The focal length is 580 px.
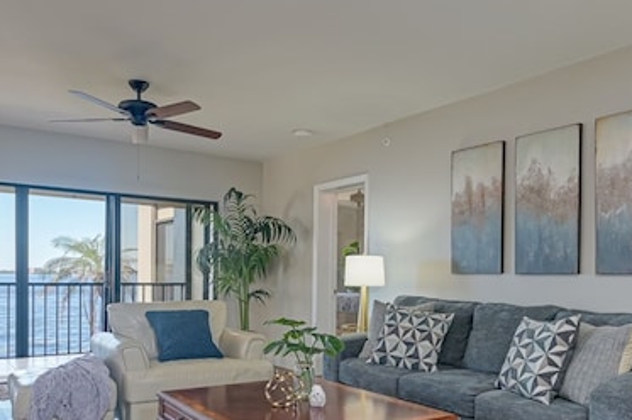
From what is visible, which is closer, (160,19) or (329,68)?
(160,19)

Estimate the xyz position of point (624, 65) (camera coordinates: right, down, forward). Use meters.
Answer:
(1.95, -0.91, 3.66)

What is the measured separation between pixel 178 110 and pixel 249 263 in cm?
300

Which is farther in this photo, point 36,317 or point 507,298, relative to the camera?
point 36,317

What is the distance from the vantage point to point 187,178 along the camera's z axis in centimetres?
710

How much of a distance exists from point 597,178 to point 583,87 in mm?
644

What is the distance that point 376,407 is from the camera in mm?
2734

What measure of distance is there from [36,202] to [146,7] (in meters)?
3.73

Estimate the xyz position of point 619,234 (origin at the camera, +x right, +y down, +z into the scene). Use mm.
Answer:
(1910, 155, 3539)

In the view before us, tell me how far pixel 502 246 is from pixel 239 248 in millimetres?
3412

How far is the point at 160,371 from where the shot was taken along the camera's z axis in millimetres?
3863

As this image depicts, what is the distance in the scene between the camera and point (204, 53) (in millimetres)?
3936

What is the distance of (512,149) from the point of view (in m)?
4.37

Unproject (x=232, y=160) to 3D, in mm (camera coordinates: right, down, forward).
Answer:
(-1024, -605, 7441)

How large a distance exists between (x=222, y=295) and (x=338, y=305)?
1.43 meters

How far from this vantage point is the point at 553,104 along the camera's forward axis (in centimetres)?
409

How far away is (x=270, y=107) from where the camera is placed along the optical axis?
5.16m

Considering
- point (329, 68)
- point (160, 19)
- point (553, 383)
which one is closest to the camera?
point (553, 383)

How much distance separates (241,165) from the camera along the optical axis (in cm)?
752

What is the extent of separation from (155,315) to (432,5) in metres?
2.91

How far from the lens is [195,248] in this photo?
724 centimetres

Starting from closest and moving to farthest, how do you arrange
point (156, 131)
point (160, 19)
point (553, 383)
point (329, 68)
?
1. point (553, 383)
2. point (160, 19)
3. point (329, 68)
4. point (156, 131)

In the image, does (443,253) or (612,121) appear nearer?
(612,121)
